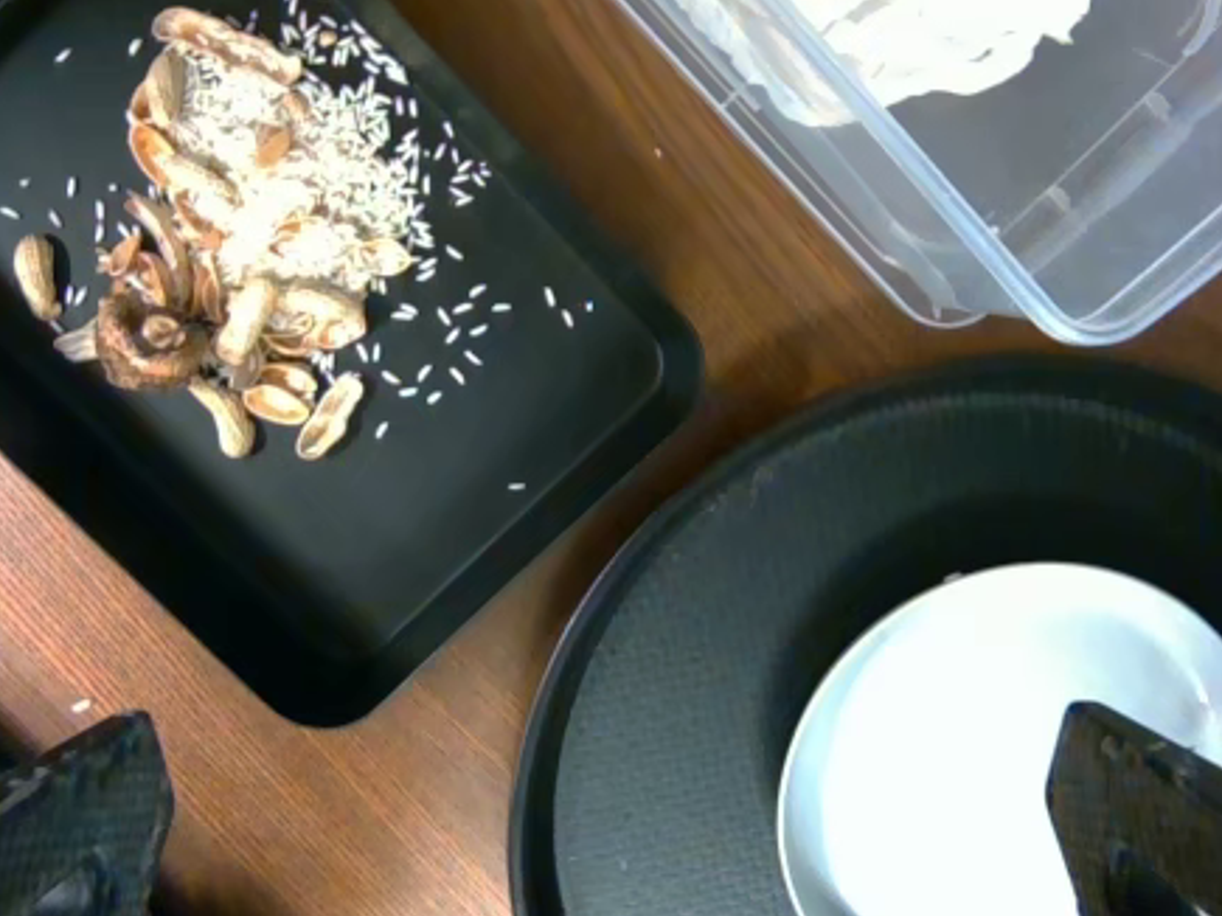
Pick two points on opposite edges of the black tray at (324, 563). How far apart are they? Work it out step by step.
Real size ≈ 19.4 cm
Edge pixels: (9, 454), (420, 42)
Apparent size = sqrt((420 - 9)^2 + (454 - 42)^2) = 582 px
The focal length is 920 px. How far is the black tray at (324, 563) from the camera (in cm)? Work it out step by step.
Distance = focal length * real size / apparent size = 920 * 19.4 / 582 = 30.7 cm
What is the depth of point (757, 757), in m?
0.349
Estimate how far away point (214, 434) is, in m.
0.328
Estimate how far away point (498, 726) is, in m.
0.348
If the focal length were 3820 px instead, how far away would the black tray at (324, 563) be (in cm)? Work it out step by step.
Distance = focal length * real size / apparent size = 3820 * 19.4 / 582 = 127.3 cm
